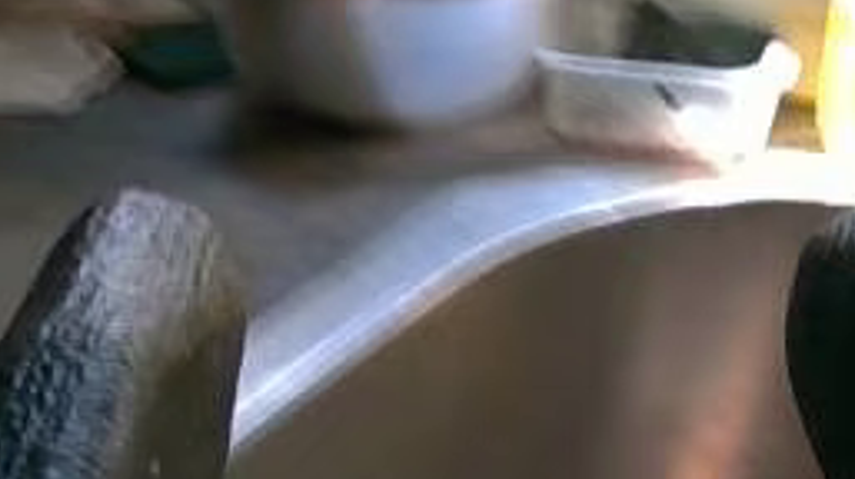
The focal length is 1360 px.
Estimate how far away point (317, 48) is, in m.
0.492
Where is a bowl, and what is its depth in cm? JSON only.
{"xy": [434, 51], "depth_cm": 48.9}
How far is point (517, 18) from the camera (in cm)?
49.9
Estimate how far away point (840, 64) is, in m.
0.475
